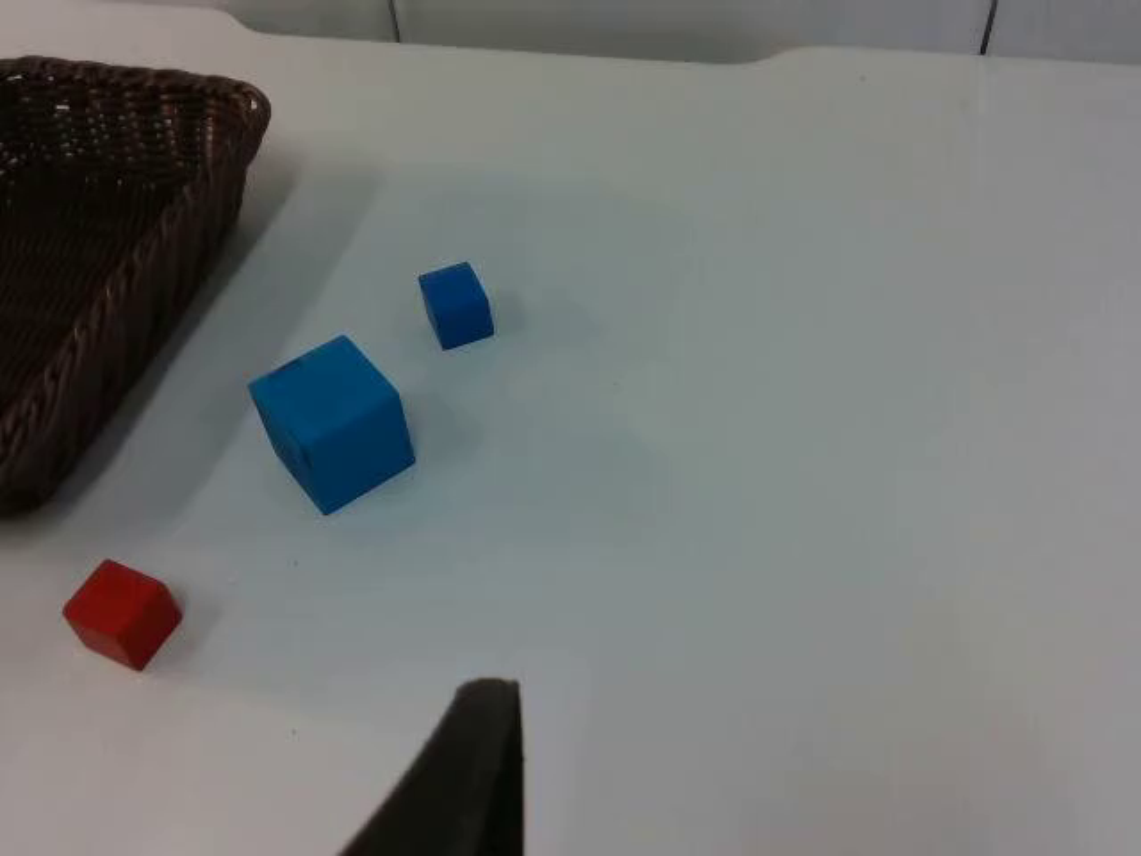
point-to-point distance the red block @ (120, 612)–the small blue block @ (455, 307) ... 21.3 cm
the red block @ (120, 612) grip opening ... 4.0 cm
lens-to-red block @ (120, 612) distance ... 43.4 cm
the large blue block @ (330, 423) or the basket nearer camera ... the large blue block
